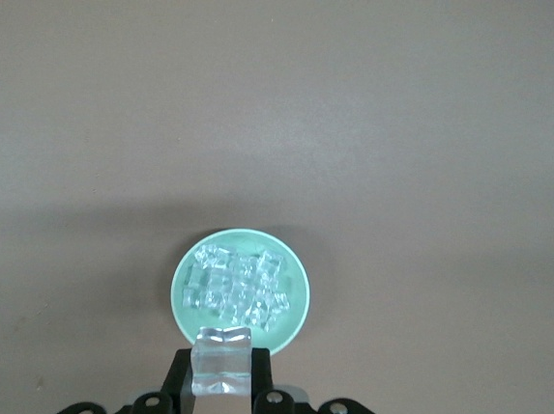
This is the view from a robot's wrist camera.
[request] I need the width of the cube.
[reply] roughly 0.023 metres
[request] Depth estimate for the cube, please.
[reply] roughly 0.146 metres
